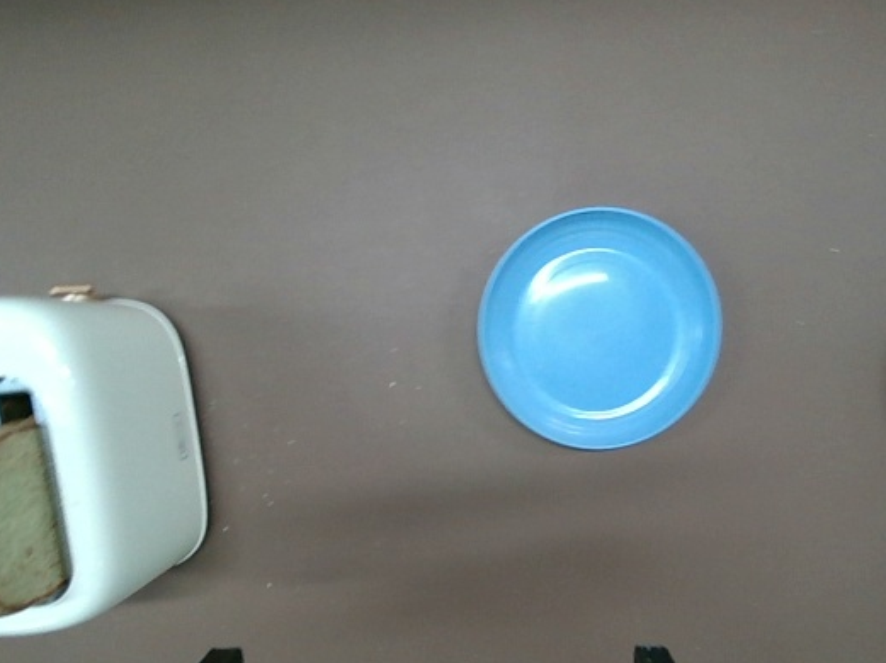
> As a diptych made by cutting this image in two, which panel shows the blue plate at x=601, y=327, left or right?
Right.
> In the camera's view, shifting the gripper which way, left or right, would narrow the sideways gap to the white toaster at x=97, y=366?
Left.
